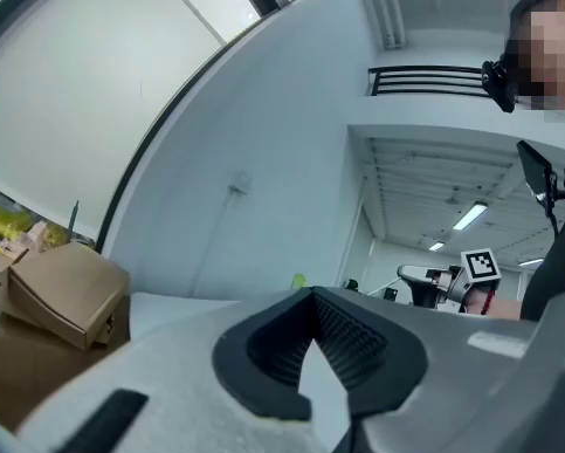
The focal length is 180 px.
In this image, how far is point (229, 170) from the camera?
745 mm

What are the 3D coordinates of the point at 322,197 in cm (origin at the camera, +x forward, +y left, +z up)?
(147.7, -34.2, 25.1)

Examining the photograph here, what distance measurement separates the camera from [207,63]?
665 mm

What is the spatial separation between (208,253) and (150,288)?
276 millimetres

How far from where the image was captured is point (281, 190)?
1.045 m

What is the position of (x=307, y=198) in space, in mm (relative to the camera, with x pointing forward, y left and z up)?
(1286, -181, 208)

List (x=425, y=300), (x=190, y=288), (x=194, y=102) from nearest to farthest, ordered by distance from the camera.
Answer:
(x=425, y=300)
(x=194, y=102)
(x=190, y=288)

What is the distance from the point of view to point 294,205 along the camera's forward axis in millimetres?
1182

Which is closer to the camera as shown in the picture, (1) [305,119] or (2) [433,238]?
(1) [305,119]

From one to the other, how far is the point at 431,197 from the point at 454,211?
667mm

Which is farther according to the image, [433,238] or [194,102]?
[433,238]

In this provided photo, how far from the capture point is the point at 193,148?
590 millimetres

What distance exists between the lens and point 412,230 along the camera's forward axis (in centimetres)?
397.7

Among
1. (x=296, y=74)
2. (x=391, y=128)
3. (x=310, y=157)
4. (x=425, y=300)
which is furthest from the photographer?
(x=391, y=128)

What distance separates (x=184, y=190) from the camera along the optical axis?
61.8 centimetres

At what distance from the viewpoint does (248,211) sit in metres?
0.889

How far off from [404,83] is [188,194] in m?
2.641

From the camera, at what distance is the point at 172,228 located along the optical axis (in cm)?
61.9

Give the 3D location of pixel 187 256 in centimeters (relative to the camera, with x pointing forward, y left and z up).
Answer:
(69.3, 38.7, -12.9)

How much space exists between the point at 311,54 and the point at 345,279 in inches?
141.33

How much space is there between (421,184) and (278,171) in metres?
2.584

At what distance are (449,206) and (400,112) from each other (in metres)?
2.316

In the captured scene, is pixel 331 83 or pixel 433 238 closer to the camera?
pixel 331 83
